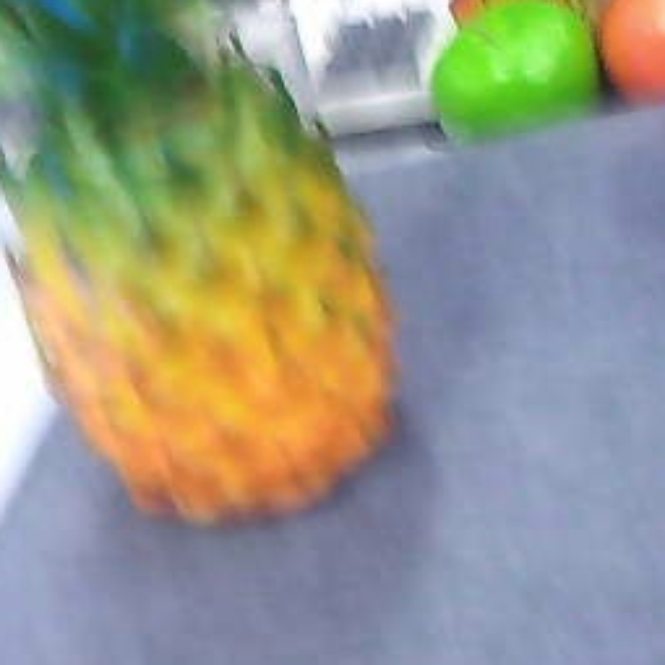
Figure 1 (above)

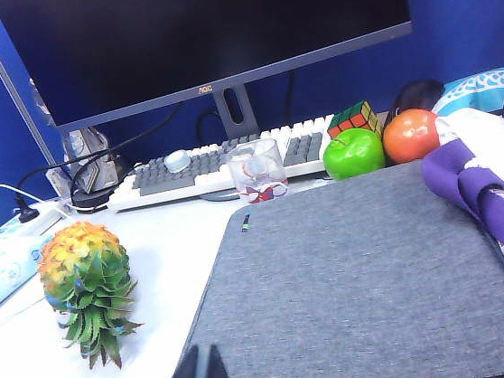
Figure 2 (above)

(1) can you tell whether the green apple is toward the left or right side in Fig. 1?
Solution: Right
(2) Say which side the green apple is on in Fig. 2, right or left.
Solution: Right
